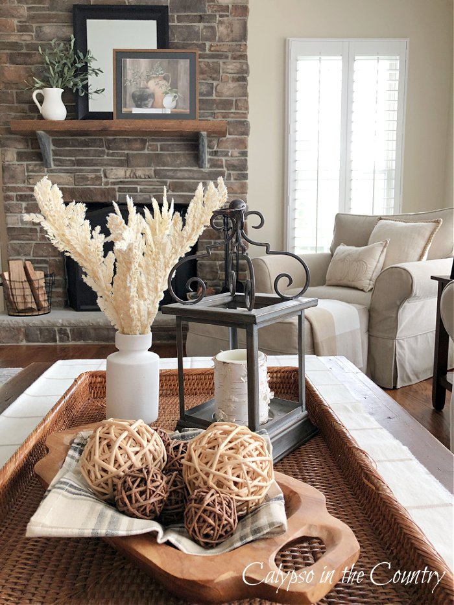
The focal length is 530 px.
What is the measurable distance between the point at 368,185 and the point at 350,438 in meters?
3.78

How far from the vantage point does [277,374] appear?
3.94ft

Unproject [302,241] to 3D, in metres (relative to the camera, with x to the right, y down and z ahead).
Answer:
(0.62, -0.50, 4.34)

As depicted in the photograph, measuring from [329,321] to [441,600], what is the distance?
209 cm

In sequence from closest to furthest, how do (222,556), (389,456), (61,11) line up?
(222,556) → (389,456) → (61,11)

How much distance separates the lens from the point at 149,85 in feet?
12.3

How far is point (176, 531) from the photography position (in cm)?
59

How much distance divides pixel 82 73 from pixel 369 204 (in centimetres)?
244

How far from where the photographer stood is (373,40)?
4.09m

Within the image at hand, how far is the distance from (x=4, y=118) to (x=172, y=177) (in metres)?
1.30

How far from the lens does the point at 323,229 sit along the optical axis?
4332 mm

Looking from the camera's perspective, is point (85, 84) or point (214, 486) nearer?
point (214, 486)

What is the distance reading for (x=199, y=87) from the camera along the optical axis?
3.89 m

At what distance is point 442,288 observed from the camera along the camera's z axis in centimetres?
246

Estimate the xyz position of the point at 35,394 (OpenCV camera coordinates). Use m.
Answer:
(-0.42, 0.20, 1.15)

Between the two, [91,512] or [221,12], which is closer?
[91,512]

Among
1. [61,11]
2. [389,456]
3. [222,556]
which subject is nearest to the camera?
[222,556]

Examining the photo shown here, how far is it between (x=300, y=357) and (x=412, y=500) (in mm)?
343

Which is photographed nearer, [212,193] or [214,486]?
[214,486]

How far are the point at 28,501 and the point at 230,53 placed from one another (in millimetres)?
3802

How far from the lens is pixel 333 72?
4.13 meters

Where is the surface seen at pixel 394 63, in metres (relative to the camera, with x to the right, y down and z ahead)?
(1.32, -1.89, 4.14)

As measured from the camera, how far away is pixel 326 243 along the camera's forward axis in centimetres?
435
